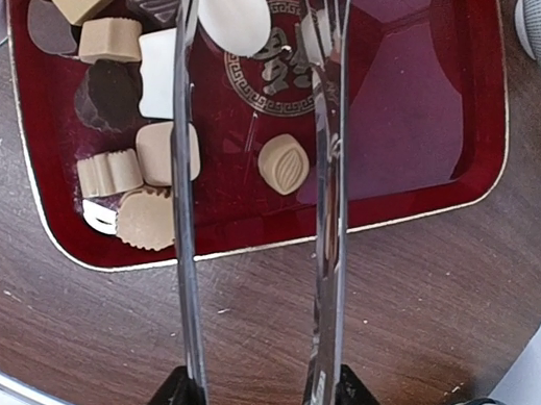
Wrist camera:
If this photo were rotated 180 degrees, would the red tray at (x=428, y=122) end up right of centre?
No
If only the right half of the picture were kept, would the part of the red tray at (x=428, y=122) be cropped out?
No
